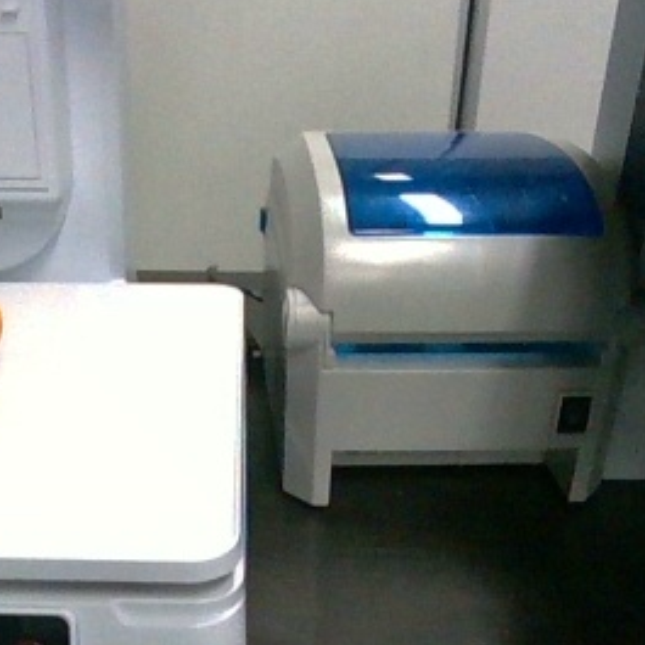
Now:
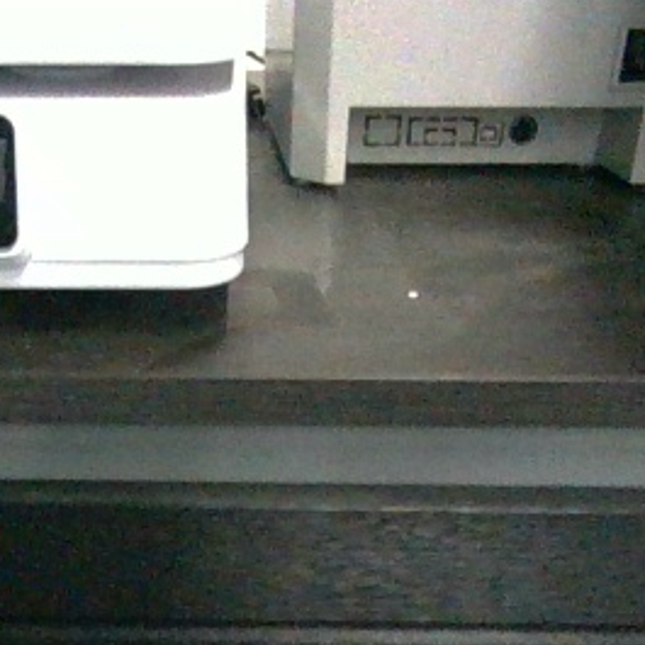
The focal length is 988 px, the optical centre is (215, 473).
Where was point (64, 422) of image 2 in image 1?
out of view
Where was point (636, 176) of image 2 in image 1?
[574, 496]
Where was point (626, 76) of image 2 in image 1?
[563, 429]
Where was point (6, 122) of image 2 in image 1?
[64, 620]
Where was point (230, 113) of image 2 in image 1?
[232, 604]
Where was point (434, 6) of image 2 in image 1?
[402, 378]
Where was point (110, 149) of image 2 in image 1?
[142, 635]
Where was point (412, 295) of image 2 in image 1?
out of view
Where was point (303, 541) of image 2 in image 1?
out of view
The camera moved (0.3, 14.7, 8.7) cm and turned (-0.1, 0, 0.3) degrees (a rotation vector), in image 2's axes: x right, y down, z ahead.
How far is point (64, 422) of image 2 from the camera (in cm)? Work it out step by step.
Same point in image 1: out of view, so can't triangulate
Depth by eye ≈ 28.5 cm
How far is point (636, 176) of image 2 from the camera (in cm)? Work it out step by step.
Same point in image 1: (574, 496)
Lens distortion: small
With the camera's turn undone = (574, 496) rotated by (0.1, 0, -0.3) degrees = (574, 492)
Parallax in y = 492 - 176 = 316 px
Pixels from centre = 492 - 473 = 19 px
Depth = (focal length × move down - pixels from centre × move ahead) / parallax = (988 × 14.7 - 19 × 8.7) / 316 = (14523.6 - 165.3) / 316 = 14358.3 / 316 = 45.4 cm
